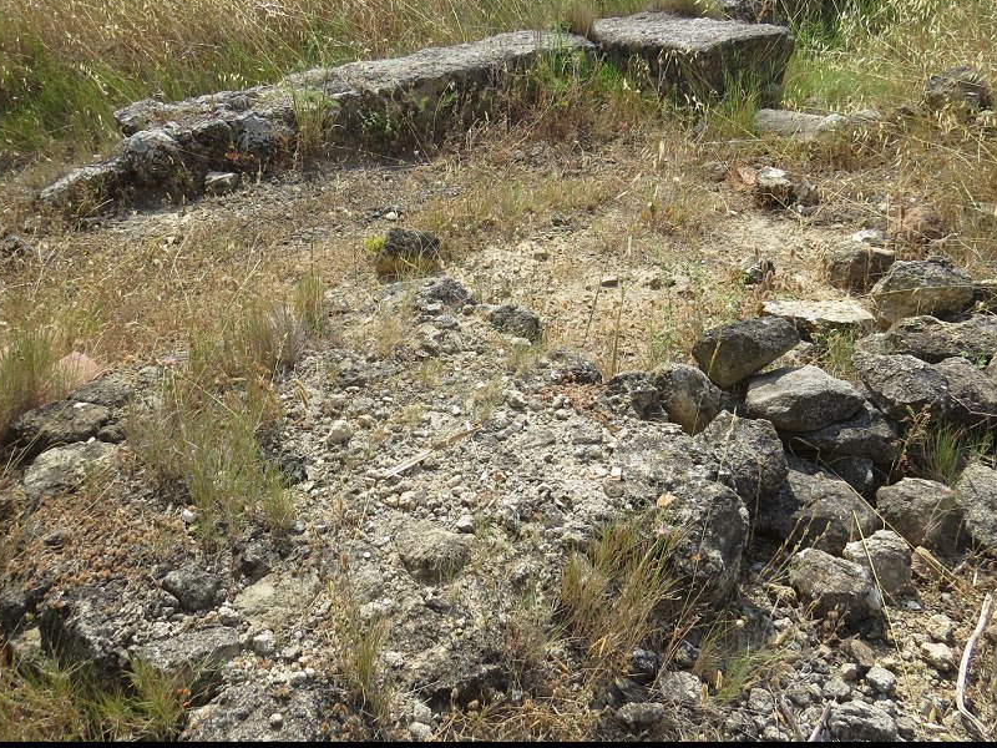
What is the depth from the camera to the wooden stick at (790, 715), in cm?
245.5
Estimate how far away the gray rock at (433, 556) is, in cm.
267.0
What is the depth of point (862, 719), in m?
2.420
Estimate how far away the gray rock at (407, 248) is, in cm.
426.2
